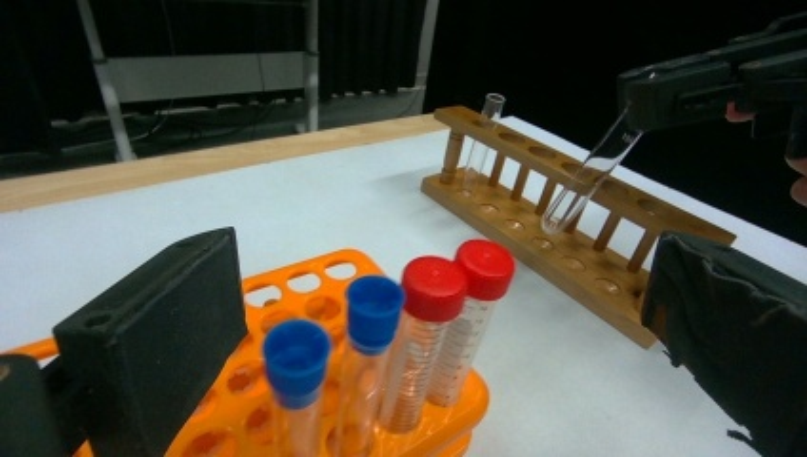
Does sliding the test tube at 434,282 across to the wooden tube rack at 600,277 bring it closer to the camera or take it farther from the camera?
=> farther
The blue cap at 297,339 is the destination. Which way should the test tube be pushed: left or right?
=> left
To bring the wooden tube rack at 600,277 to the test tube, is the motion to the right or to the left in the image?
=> left
